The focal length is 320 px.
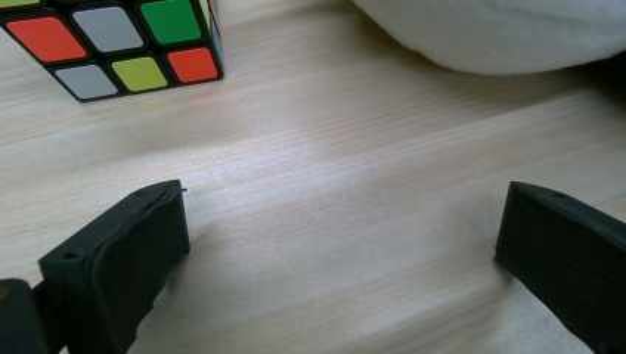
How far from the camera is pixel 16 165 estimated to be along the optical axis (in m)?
0.11

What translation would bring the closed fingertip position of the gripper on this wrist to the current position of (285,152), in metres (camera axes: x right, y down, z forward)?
(-0.019, -0.016, 0.000)

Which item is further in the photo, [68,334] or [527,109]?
[527,109]

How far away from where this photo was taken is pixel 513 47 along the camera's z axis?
9.0cm

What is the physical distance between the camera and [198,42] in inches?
4.30

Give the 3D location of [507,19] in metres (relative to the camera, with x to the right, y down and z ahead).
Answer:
(0.052, -0.042, 0.084)

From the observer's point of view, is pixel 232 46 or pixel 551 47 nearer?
pixel 551 47

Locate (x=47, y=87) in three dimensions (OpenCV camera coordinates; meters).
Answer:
(-0.106, -0.036, 0.127)

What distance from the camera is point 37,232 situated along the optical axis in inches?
3.98

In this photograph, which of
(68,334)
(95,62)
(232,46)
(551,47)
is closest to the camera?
(68,334)

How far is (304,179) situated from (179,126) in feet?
0.17

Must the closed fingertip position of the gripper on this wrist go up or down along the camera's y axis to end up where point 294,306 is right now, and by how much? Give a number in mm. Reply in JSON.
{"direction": "down", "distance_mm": 30}

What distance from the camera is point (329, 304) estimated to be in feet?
0.30

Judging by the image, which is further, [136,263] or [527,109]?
[527,109]

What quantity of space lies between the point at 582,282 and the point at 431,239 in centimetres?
4.0

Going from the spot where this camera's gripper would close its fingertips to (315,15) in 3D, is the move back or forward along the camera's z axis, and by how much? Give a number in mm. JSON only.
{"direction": "forward", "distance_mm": 32}

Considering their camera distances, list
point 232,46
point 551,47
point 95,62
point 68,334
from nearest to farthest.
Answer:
1. point 68,334
2. point 551,47
3. point 95,62
4. point 232,46

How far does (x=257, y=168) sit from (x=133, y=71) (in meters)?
0.06

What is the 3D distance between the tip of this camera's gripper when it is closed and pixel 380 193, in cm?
1.5

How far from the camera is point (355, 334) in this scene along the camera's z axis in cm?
8.8

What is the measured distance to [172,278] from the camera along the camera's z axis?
0.309 feet

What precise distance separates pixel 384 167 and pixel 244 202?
0.05 meters

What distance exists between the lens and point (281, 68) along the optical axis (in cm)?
13.1

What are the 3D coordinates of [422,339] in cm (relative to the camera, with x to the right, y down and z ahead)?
(3.0, 4.5, 8.8)

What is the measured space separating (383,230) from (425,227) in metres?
0.01

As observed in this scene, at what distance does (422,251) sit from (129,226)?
80 millimetres

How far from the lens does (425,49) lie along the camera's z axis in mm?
107
